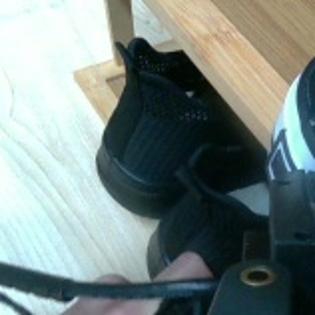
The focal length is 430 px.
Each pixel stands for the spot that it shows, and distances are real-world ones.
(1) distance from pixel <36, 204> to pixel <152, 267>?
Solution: 11.4 cm
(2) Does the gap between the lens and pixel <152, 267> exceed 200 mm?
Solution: Yes
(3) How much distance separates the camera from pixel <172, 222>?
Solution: 25.7 cm
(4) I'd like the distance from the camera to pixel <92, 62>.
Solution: 43.1 cm
